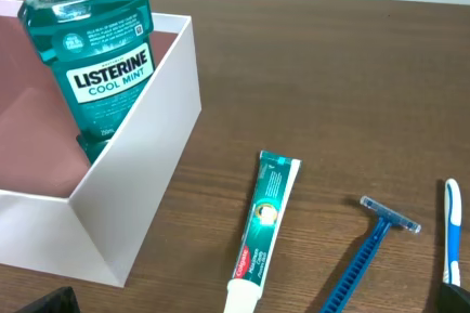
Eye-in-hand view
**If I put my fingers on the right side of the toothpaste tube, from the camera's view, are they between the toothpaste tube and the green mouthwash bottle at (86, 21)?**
No

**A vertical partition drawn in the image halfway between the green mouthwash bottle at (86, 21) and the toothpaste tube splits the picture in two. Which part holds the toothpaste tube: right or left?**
Right

